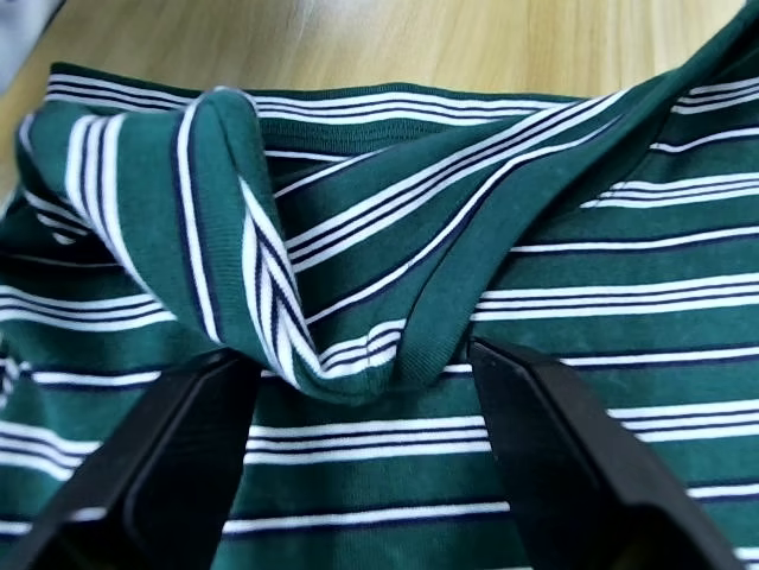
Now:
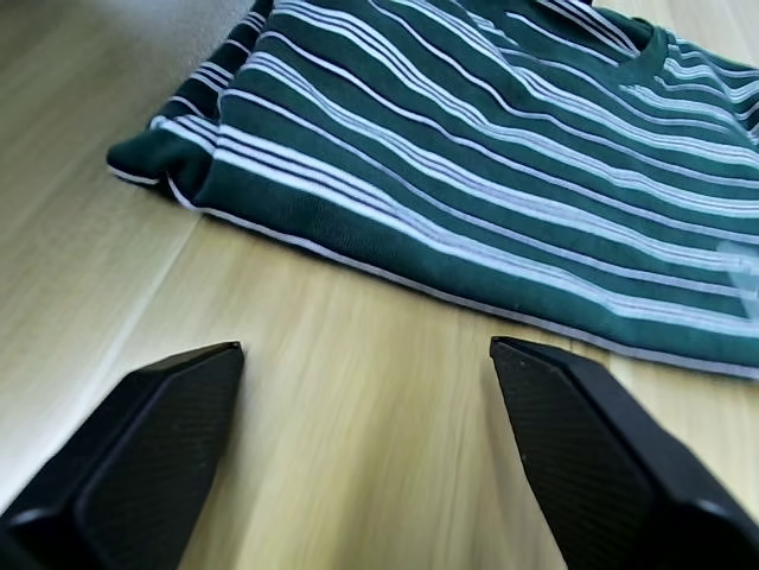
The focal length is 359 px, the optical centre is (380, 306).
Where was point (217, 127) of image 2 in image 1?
moved
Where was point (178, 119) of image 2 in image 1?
moved
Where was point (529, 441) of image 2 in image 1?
on the gripper
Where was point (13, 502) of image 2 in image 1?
on the gripper
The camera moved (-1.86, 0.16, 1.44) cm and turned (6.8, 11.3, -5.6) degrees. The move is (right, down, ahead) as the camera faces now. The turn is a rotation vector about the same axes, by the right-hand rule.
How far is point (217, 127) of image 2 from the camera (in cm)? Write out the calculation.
In image 1: it moved, so can't triangulate
Depth ≈ 11.8 cm
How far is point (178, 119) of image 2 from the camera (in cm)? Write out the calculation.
In image 1: it moved, so can't triangulate
Depth ≈ 11.4 cm
